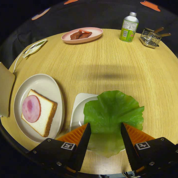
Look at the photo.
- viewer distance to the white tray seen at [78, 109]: 0.173 meters.
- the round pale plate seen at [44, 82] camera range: 0.212 meters.
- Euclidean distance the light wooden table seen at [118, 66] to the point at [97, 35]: 0.209 meters.
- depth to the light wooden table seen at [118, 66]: 0.217 meters.
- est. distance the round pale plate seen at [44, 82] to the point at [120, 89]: 0.210 meters.
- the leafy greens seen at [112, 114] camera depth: 0.139 meters.
